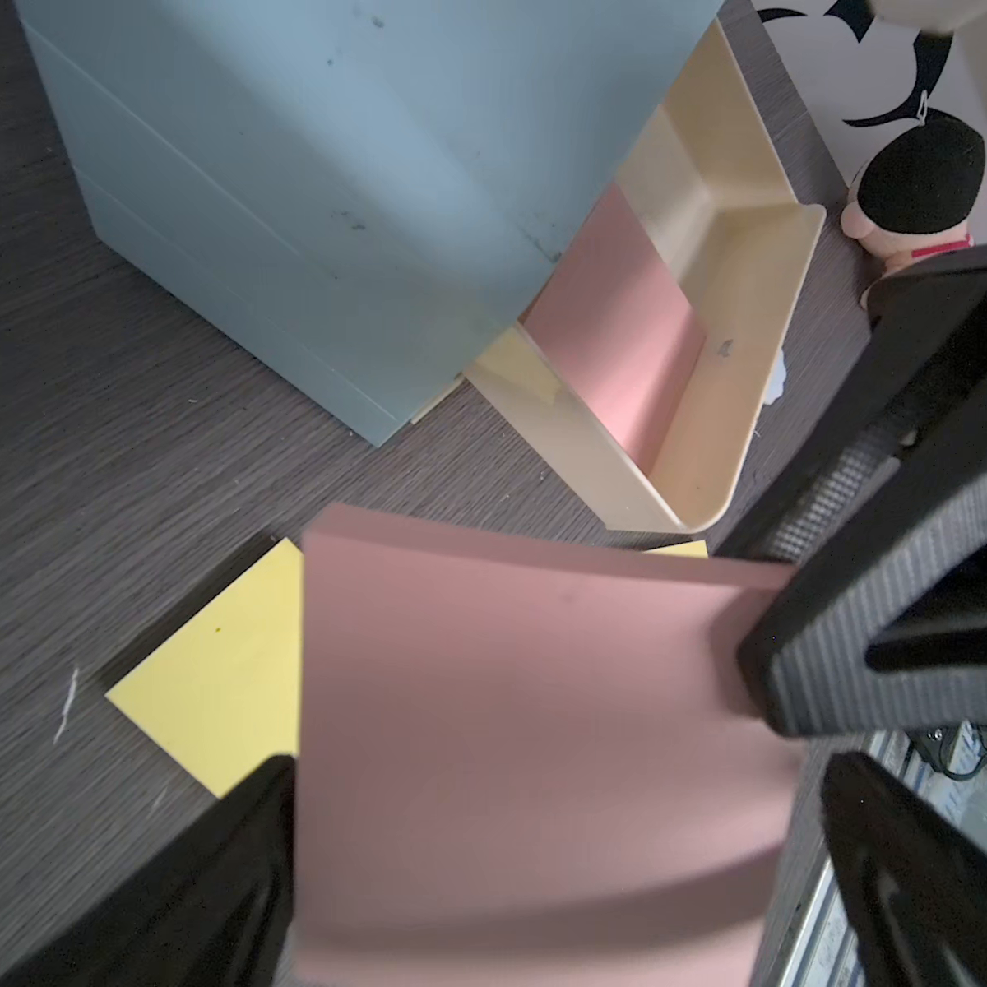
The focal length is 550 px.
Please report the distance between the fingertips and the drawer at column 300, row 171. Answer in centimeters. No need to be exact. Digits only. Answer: 13
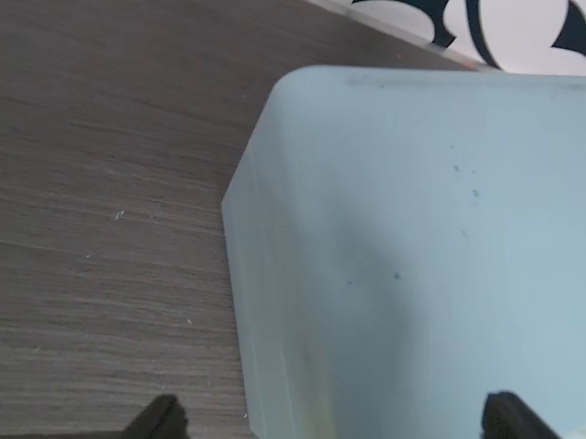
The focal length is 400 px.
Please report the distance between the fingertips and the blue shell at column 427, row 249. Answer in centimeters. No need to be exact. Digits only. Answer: 6
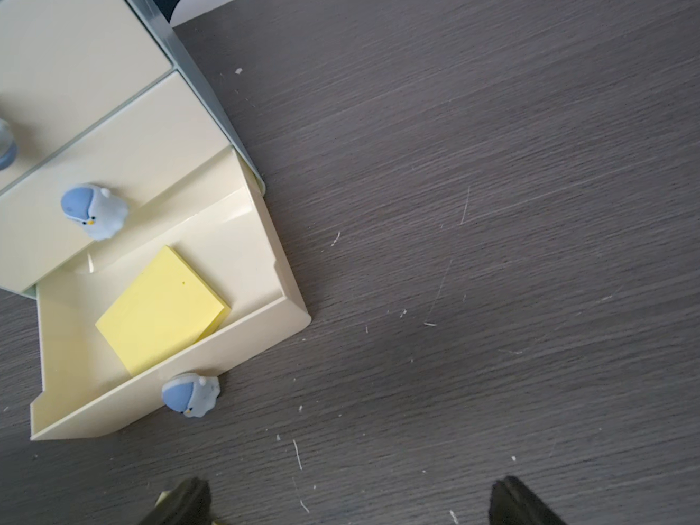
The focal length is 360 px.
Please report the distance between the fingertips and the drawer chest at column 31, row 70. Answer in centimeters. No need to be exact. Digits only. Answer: 20
